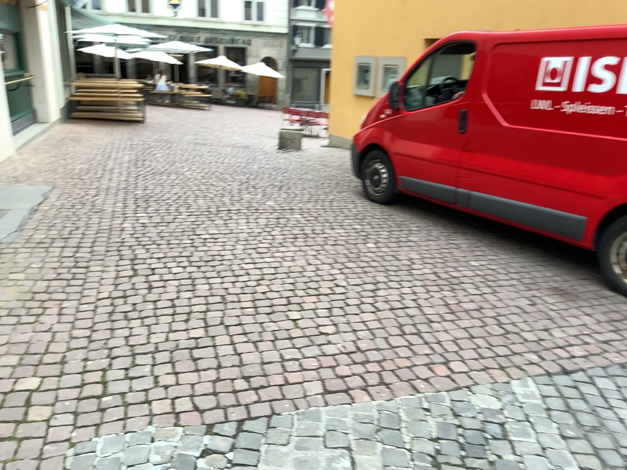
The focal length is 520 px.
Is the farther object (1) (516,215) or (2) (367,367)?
(1) (516,215)

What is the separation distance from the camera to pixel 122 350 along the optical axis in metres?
2.81

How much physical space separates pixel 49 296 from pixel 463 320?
2.67 m

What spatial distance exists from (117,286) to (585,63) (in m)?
3.71

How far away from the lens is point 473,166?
4594mm

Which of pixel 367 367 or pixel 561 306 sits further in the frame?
pixel 561 306

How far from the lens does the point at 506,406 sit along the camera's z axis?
2.48m

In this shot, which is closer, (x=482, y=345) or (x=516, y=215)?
(x=482, y=345)

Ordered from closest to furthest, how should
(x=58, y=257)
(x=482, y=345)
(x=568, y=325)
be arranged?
(x=482, y=345), (x=568, y=325), (x=58, y=257)

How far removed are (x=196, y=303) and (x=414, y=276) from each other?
167 cm

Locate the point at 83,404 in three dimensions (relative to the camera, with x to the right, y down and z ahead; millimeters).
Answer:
(-1023, 767, 2365)

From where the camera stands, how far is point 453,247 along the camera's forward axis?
4723 millimetres

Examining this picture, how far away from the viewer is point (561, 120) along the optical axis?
3955 millimetres

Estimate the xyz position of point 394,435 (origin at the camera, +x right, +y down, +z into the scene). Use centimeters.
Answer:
(37, 86, 223)

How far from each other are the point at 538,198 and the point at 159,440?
133 inches

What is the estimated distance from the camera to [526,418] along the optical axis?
2387mm

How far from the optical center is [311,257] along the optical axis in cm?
430

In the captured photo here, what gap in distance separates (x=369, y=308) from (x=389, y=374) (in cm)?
78

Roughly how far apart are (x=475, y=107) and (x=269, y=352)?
9.75 ft

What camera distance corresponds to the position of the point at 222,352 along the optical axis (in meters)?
2.82

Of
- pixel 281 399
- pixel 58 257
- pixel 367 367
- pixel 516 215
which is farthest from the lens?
pixel 516 215

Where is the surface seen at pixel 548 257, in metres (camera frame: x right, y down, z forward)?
(2.12, 0.19, 4.59)

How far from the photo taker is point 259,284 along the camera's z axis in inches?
147
